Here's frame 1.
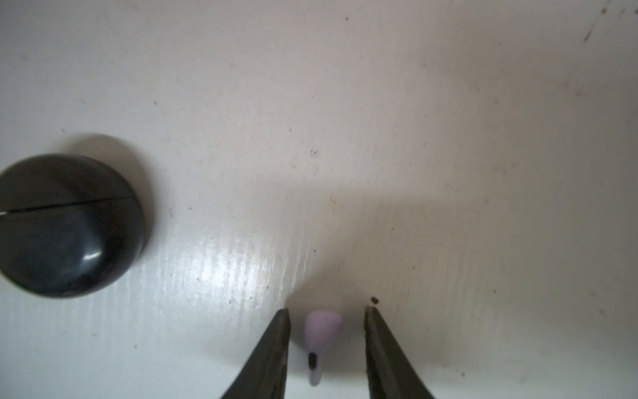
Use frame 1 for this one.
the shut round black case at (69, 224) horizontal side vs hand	Left.
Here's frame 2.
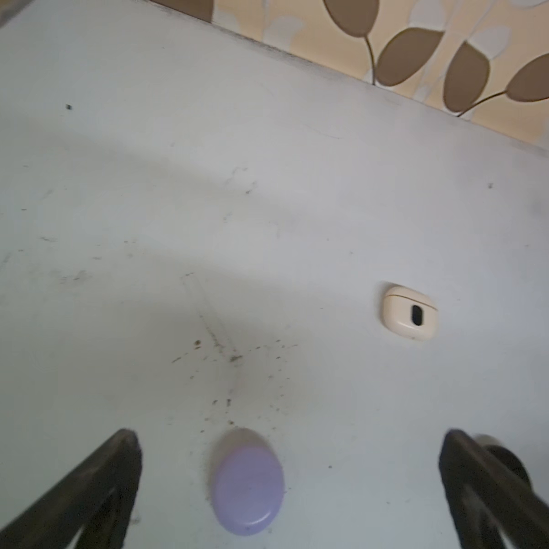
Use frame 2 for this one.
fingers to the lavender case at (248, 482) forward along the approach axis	6.2 centimeters.
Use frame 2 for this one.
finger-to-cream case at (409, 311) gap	22.3 centimeters.
